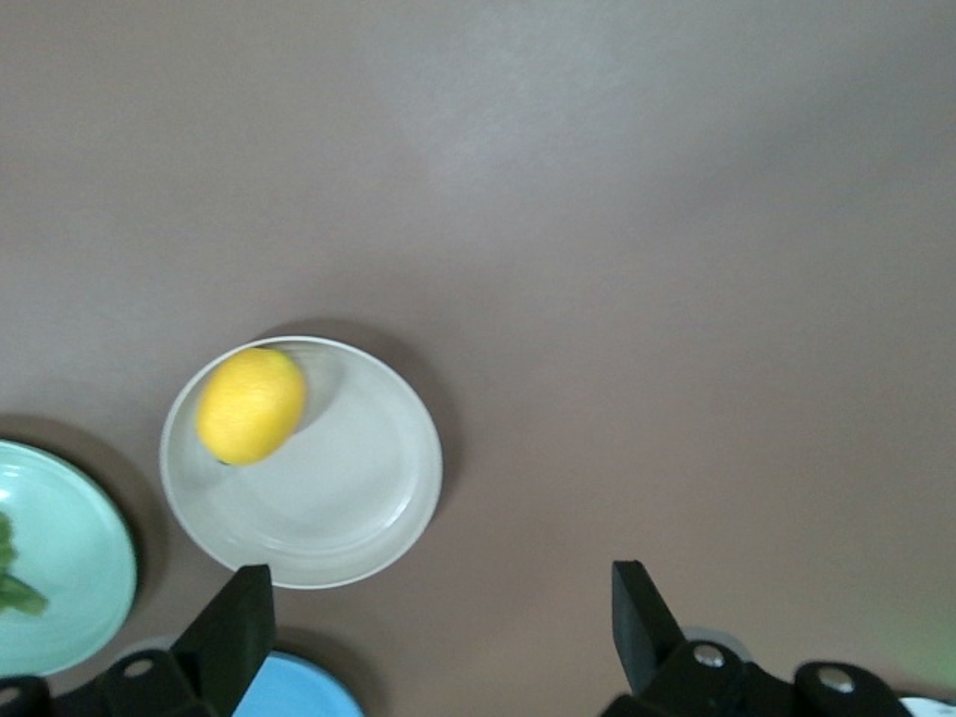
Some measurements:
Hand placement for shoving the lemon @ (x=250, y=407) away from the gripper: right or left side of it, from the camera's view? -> right
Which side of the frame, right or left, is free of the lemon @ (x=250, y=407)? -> right
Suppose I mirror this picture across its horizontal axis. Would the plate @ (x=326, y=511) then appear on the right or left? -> left
